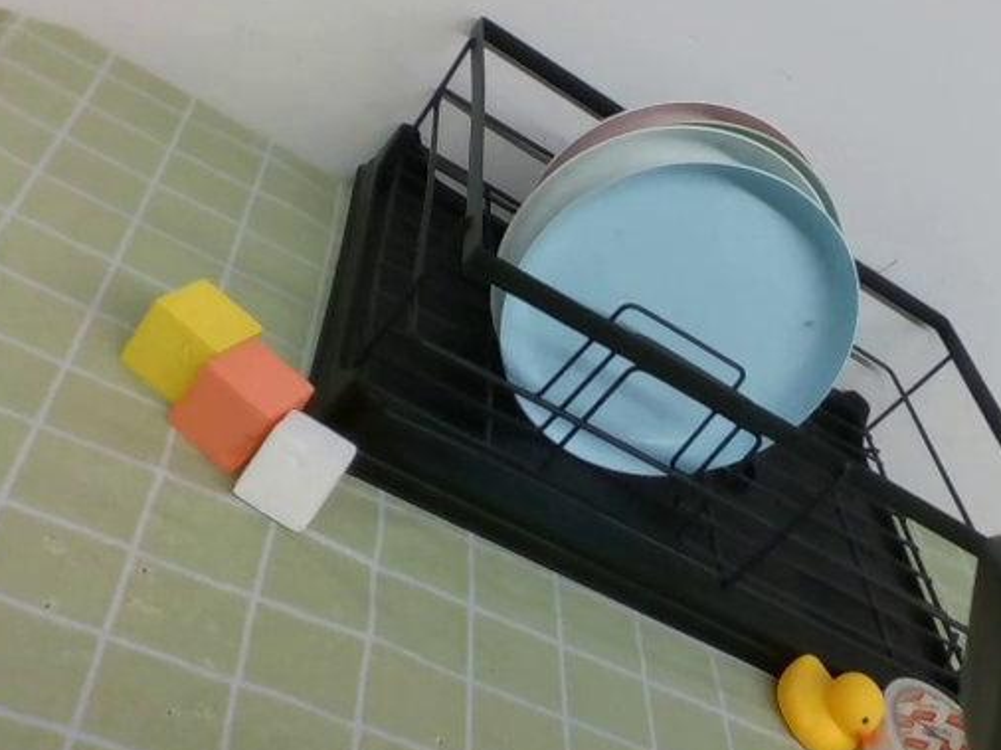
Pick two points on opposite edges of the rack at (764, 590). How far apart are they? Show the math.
Physical size: about 45.1 cm
Edges: (352, 201), (929, 576)
Size in the image = sqrt((929 - 352)^2 + (576 - 201)^2) = 688 px
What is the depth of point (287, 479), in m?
0.49
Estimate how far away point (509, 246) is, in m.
0.62
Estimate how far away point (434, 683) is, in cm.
49.0
